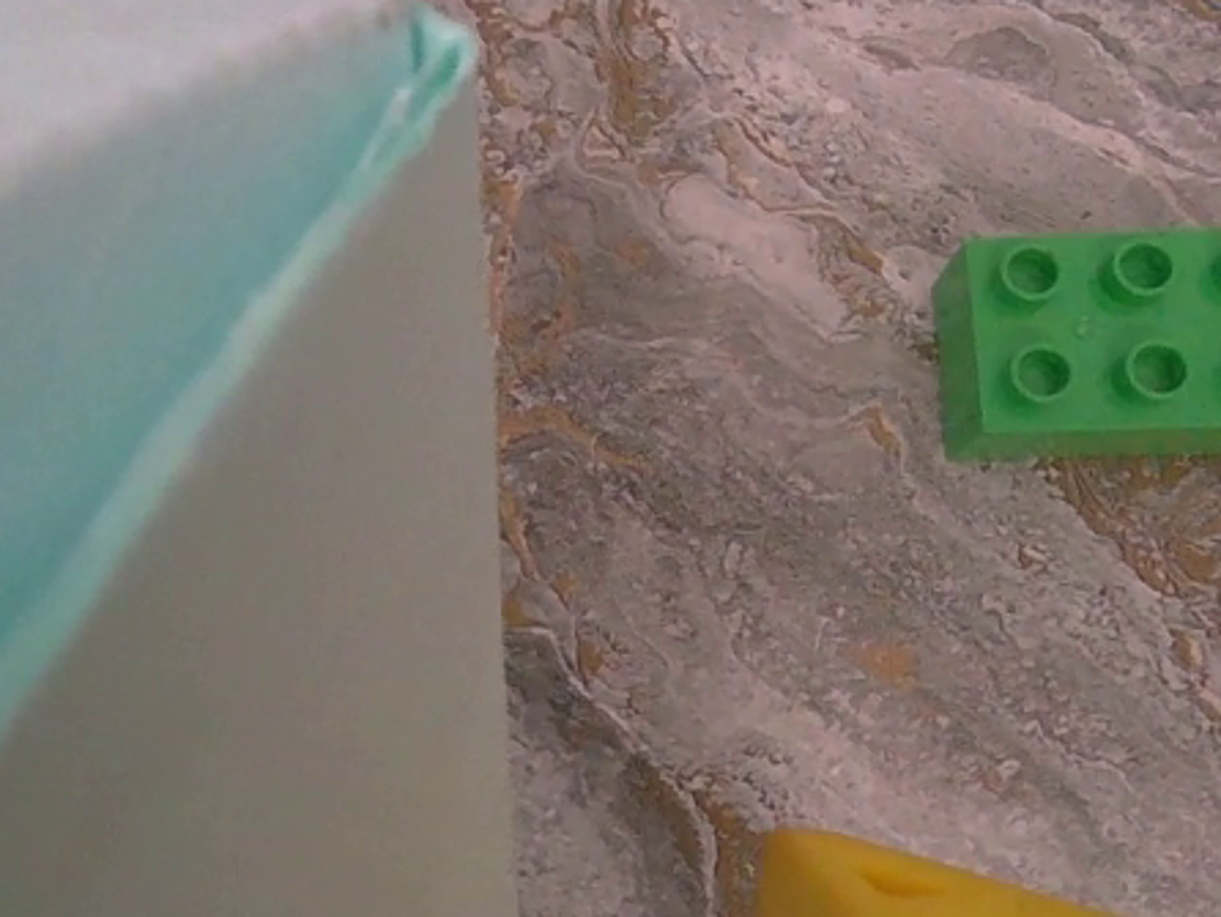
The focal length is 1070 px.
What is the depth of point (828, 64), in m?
0.197
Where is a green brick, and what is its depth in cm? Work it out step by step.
Location: (1132, 343)
Edges: (1122, 230), (1132, 454)
Apparent size = √((1132 - 1122)² + (454 - 230)²) = 224 px
Physical size ≈ 3.5 cm
Depth = focal length × physical size / apparent size = 1070 × 3.5 / 224 = 16.7 cm
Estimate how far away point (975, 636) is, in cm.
17.3
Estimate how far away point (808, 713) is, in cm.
17.4
